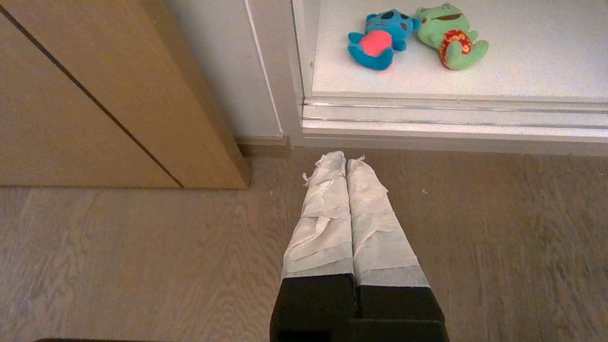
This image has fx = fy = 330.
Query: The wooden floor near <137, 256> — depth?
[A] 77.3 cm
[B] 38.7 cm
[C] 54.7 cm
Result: A
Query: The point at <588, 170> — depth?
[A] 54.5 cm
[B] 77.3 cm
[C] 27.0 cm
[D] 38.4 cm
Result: B
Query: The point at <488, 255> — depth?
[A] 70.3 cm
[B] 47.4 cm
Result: A
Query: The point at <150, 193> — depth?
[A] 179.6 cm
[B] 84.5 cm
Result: B
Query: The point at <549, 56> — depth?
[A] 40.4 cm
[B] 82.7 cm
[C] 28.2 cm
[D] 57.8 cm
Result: B
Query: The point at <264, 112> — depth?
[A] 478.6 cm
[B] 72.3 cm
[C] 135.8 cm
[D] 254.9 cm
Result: B
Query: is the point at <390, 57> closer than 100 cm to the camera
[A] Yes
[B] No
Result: A
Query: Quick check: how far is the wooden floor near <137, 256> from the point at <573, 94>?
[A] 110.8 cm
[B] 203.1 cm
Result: A
